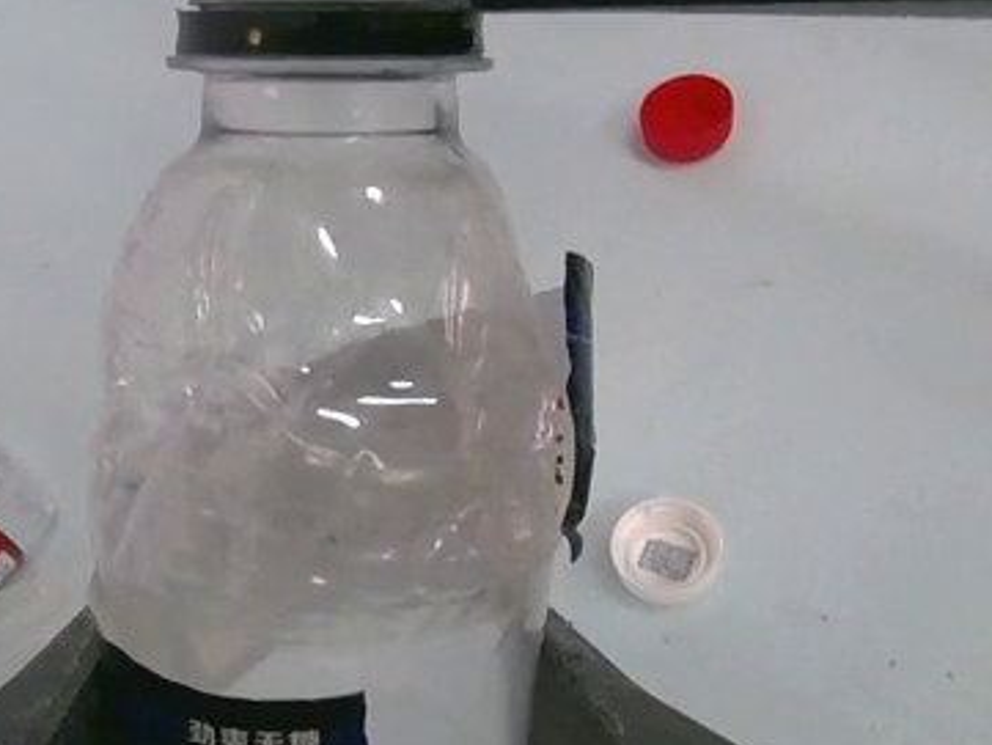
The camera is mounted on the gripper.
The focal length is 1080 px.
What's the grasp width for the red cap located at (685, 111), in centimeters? 3.1 cm
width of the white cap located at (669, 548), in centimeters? 3.1 cm
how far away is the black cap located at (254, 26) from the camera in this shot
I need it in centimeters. 9.5 cm
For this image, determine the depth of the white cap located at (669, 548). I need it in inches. 12.4 in
